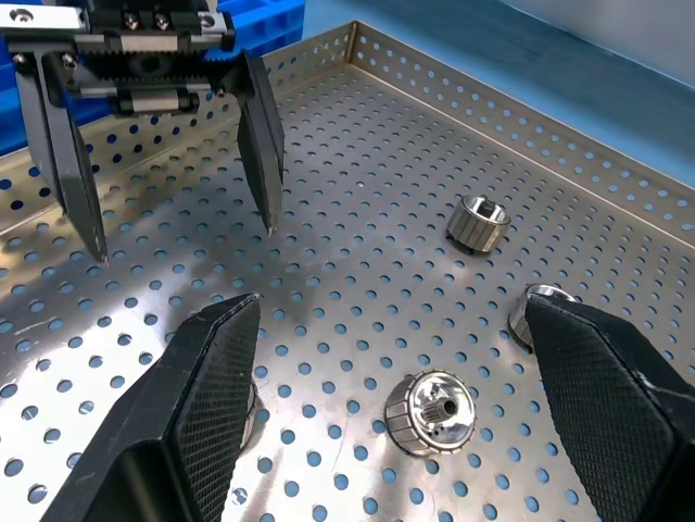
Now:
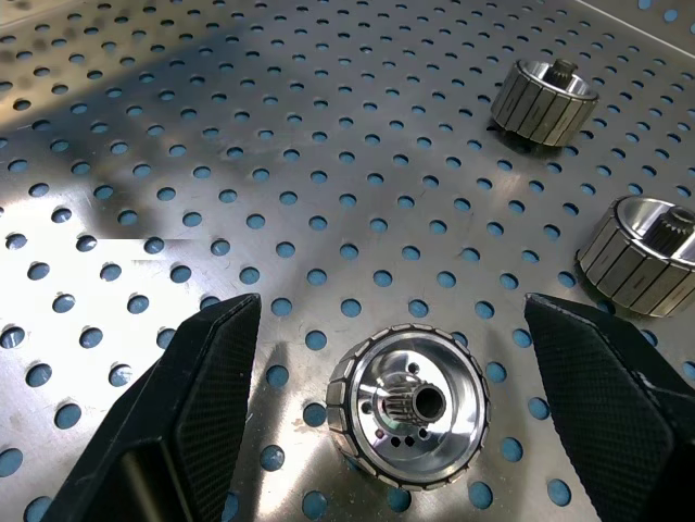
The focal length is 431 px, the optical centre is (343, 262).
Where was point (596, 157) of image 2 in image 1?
[512, 254]
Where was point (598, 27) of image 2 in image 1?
[504, 160]
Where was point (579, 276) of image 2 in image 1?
[510, 332]
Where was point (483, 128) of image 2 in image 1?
[444, 238]
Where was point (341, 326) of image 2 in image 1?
[384, 373]
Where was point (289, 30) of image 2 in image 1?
[308, 172]
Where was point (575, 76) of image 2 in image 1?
[498, 207]
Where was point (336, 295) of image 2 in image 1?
[377, 355]
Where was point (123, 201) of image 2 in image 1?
hidden
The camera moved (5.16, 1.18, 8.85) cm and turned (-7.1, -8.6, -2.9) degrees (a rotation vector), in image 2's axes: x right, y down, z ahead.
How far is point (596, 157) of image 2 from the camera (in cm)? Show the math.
Match in image 1: (512, 254)
Lens distortion: small
Corrected for the turn = (512, 254) rotated by (7.1, 8.6, 2.9) degrees = (596, 209)
Parallax in y = 209 - 157 = 52 px
Pixels from centre = 209 - 262 = -53 px
Depth = (focal length * move down - pixels from centre * move ahead) / parallax = (431 * 1.18 - (-53) * 8.85) / 52 = (508.58 - (-469.05)) / 52 = 977.63 / 52 = 18.8 cm
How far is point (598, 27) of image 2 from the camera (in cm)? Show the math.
Match in image 1: (504, 160)
Lens distortion: small
Corrected for the turn = (504, 160) rotated by (7.1, 8.6, 2.9) degrees = (598, 103)
Parallax in y = 103 - 27 = 76 px
Pixels from centre = 103 - 262 = -159 px
Depth = (focal length * move down - pixels from centre * move ahead) / parallax = (431 * 1.18 - (-159) * 8.85) / 76 = (508.58 - (-1407.15)) / 76 = 1915.73 / 76 = 25.2 cm
